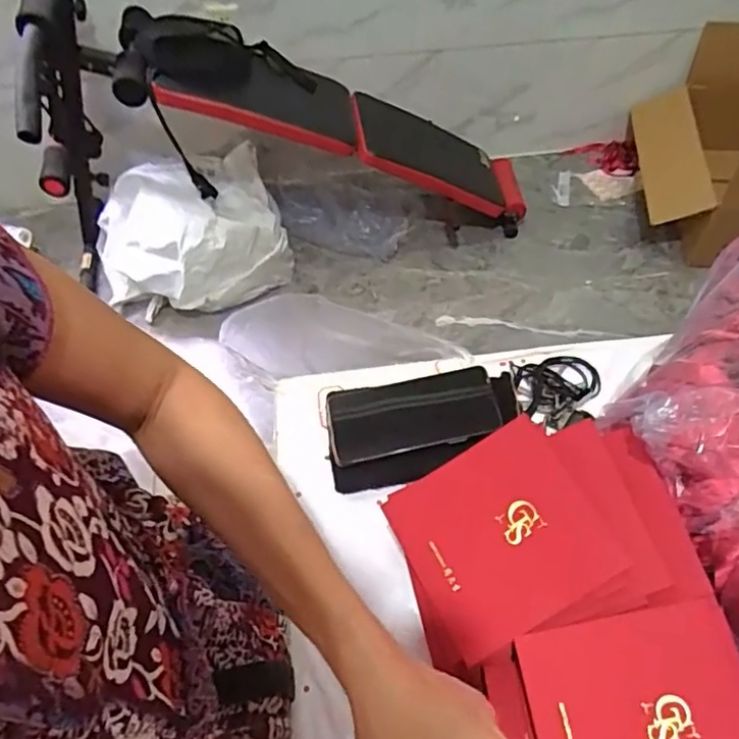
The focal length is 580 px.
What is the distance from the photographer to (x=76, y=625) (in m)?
0.23

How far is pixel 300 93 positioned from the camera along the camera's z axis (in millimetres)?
1731

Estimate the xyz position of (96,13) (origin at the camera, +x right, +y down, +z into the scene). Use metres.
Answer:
(-0.654, -0.863, 1.650)

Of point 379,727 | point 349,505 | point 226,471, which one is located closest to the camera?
point 379,727

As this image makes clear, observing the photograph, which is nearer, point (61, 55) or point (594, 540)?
point (594, 540)

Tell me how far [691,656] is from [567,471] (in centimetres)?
15.2

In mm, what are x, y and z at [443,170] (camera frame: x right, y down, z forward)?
(242, -587, 1825)

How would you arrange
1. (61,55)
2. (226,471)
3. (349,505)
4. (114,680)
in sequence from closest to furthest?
1. (114,680)
2. (226,471)
3. (349,505)
4. (61,55)

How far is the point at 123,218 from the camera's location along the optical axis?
1.70 metres

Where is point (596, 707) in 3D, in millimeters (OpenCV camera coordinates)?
(153, 226, 352)

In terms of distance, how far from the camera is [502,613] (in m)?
0.39

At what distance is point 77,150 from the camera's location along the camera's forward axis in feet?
5.51

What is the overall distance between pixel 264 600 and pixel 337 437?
18.3cm

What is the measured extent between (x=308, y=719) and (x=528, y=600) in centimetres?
20.8

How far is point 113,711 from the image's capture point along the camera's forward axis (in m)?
0.25

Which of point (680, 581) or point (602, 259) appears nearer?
point (680, 581)

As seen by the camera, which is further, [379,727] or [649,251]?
[649,251]

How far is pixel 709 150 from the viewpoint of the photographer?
72.14 inches

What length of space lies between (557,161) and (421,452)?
5.469 ft

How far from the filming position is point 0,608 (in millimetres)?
205

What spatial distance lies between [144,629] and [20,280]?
0.552ft

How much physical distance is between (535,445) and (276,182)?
1769 mm

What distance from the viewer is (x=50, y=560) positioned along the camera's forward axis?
22.8 centimetres
